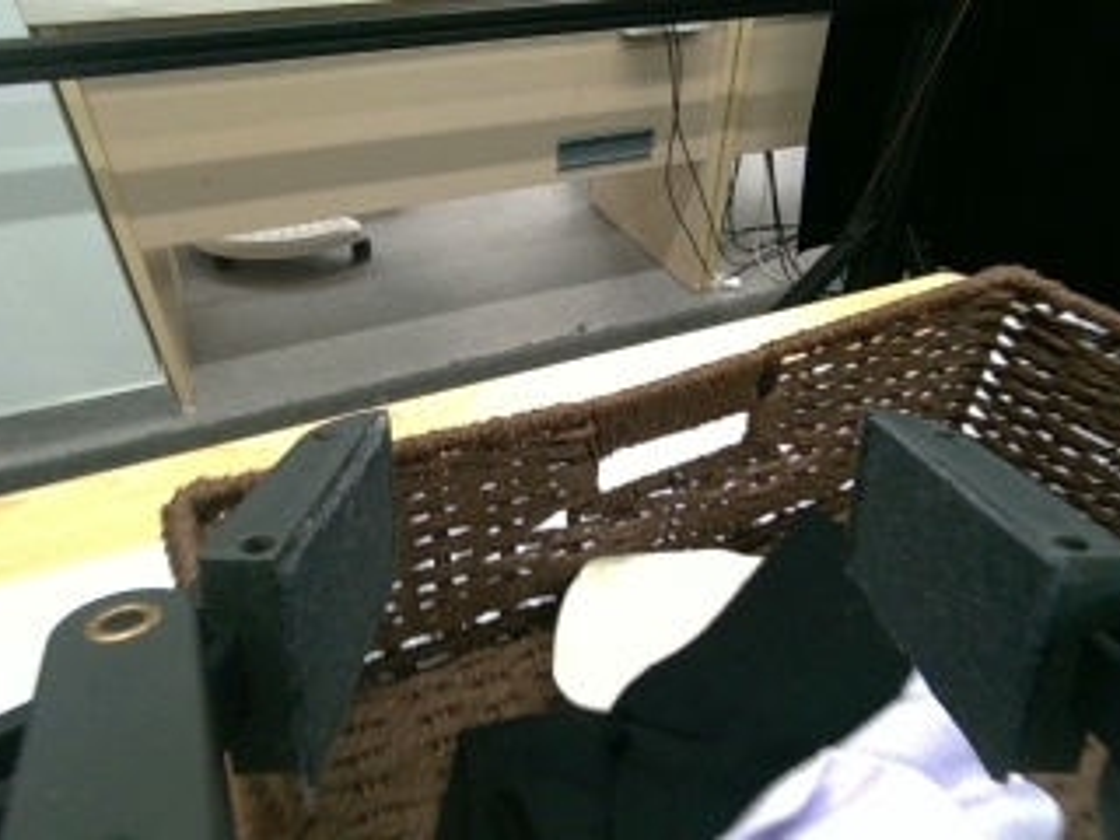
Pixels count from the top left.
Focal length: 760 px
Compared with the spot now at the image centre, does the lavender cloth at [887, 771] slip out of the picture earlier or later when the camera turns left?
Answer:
earlier
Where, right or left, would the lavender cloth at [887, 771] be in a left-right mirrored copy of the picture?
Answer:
left
